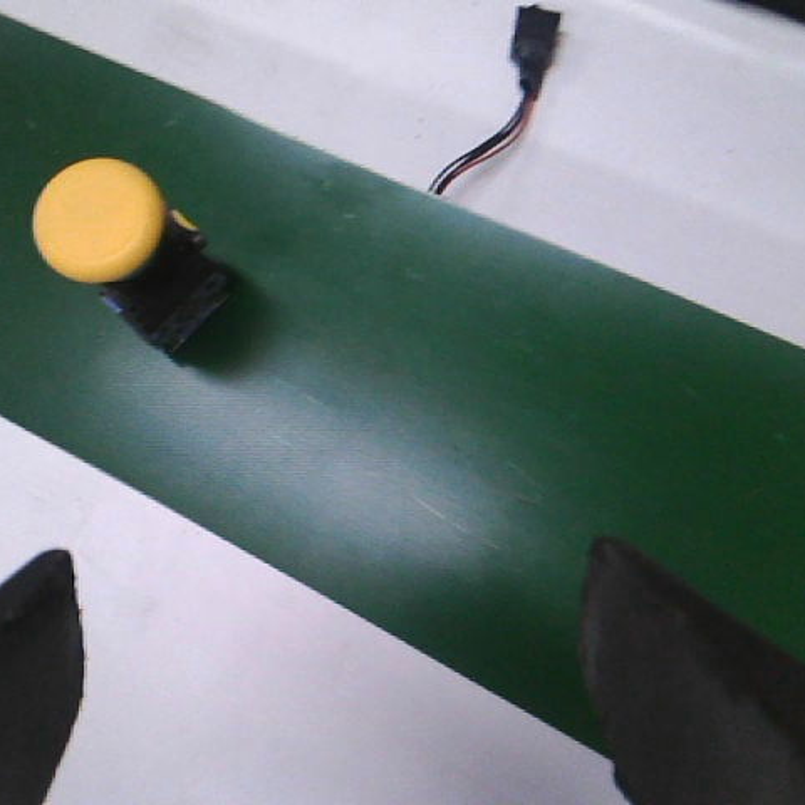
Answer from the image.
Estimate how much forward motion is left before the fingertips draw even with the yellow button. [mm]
130 millimeters
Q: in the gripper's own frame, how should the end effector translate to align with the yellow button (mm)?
Left 66 millimeters, up 36 millimeters
